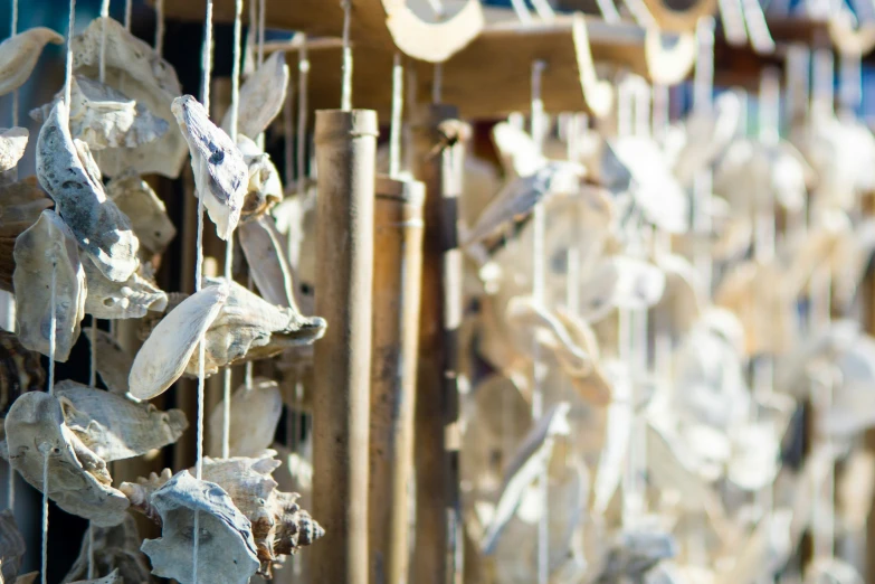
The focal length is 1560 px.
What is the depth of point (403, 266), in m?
0.727
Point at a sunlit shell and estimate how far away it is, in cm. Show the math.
Location: (37, 286)
Opposite edges: (46, 210), (56, 359)
Size in pixels = √((56 - 46)² + (359 - 210)²) = 149 px
True size ≈ 5.8 cm
Distance from the camera = focal length · true size / size in pixels = 1560 · 5.8 / 149 = 60.7 cm
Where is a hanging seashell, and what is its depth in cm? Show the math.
Location: (84, 198)
Opposite edges: (46, 120), (126, 279)
Size in pixels = √((126 - 46)² + (279 - 120)²) = 178 px
True size ≈ 6.8 cm
Distance from the camera = focal length · true size / size in pixels = 1560 · 6.8 / 178 = 59.6 cm
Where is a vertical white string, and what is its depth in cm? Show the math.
Location: (396, 116)
Opposite edges: (393, 177), (399, 53)
Size in pixels = √((399 - 393)² + (177 - 53)²) = 124 px
True size ≈ 5.9 cm
Distance from the camera = focal length · true size / size in pixels = 1560 · 5.9 / 124 = 74.2 cm
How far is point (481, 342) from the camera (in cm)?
88.7
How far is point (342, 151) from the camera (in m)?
0.676
